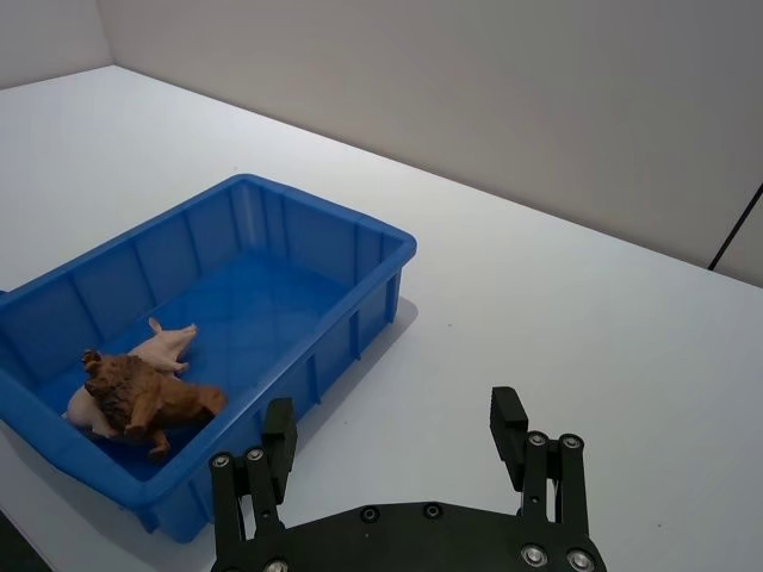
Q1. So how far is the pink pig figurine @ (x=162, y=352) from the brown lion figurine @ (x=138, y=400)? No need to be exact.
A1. Approximately 0.06 m.

